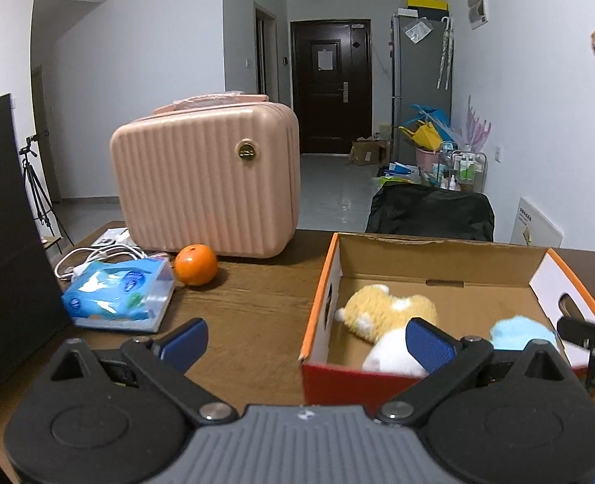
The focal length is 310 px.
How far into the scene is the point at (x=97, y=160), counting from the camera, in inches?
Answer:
roughly 115.6 inches
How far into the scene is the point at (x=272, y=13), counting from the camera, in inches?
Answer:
roughly 125.7 inches
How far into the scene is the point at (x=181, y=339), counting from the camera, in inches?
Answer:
roughly 4.4 inches
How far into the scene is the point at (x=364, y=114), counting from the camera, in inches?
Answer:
roughly 170.2 inches
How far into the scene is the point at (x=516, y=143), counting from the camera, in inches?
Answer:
roughly 49.1 inches
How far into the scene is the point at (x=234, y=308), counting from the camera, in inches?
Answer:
roughly 15.3 inches
